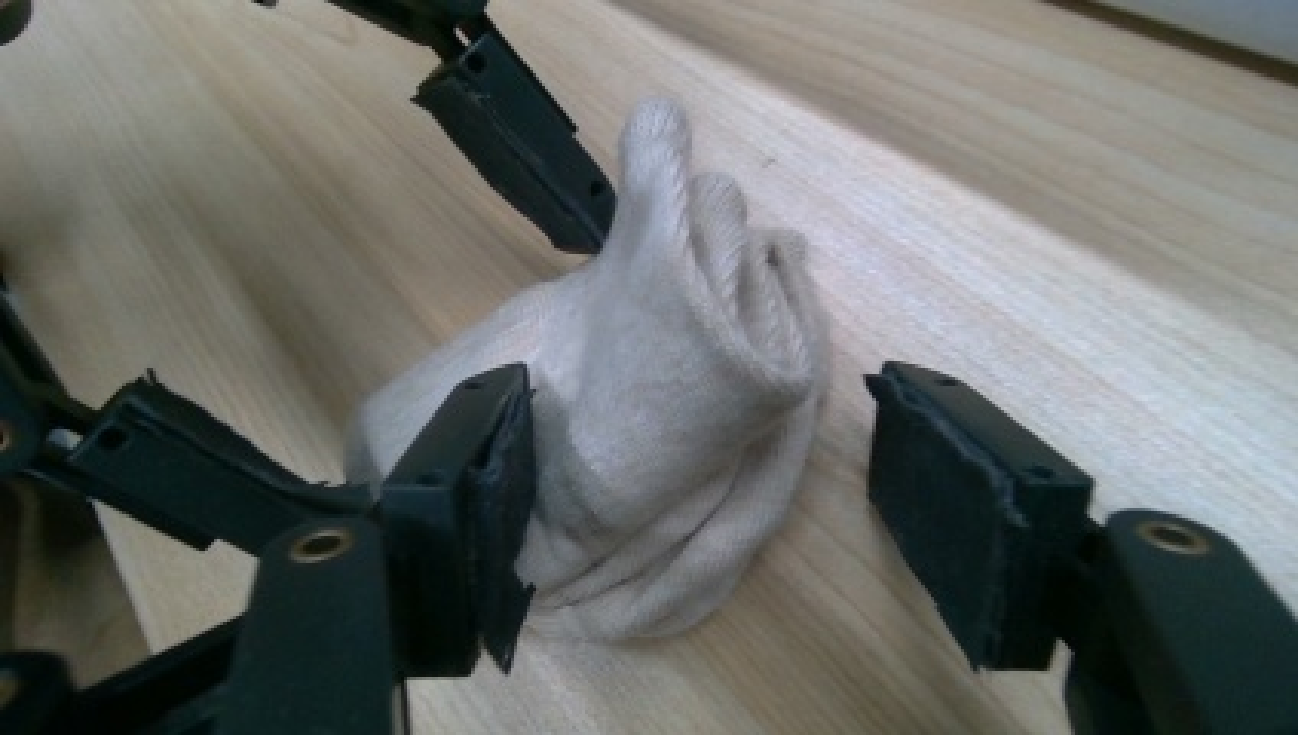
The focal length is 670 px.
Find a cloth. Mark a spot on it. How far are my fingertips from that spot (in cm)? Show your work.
Where the fingertips would meet: at (700, 406), depth ≈ 11.2 cm
Cloth: at (668, 341), depth ≈ 7.4 cm
Ahead = object depth − fingertip depth = 7.4 − 11.2 = -3.8 cm
Right of the fingertips ≈ -0.7 cm
Down from the fingertips ≈ -0.9 cm
Total distance = √(ahead² + right² + down²) = √((-3.8)² + (-0.7)² + (-0.9)²) = 4.0 cm
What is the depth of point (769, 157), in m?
0.139
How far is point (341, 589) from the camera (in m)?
0.052
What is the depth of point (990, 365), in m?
0.110
